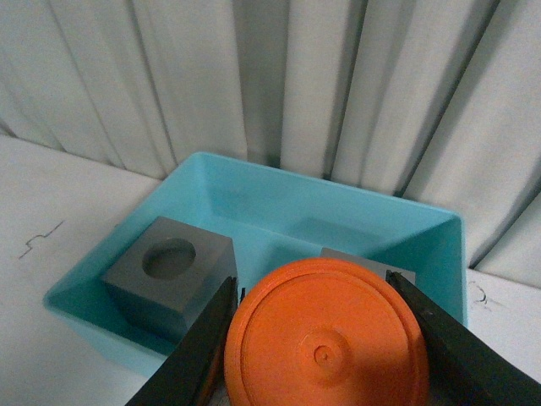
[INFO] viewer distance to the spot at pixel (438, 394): 0.072 meters
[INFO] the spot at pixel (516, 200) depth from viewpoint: 0.339 meters
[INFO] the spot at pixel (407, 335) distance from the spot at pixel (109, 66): 0.465 meters
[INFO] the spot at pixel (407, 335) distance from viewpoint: 0.077 meters
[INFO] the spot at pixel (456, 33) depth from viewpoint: 0.257 meters
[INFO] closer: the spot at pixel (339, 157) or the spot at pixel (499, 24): The spot at pixel (499, 24)
